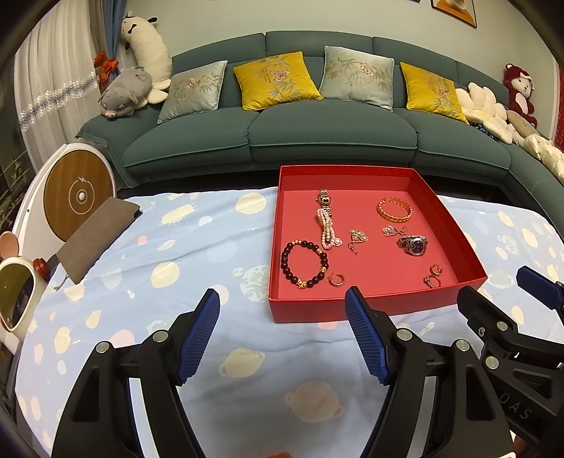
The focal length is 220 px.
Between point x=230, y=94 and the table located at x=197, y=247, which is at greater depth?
point x=230, y=94

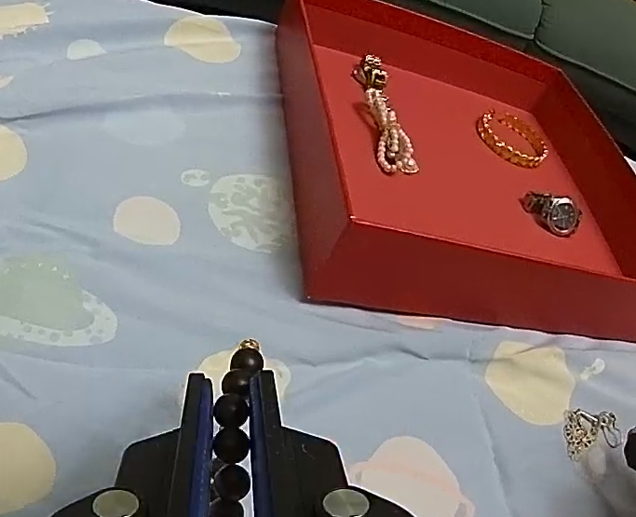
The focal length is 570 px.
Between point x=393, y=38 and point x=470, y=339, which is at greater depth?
point x=393, y=38

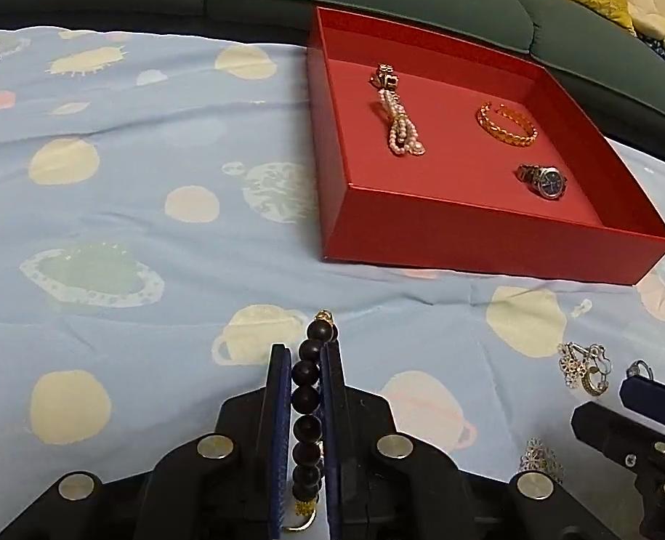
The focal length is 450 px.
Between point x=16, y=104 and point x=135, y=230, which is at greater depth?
point x=16, y=104

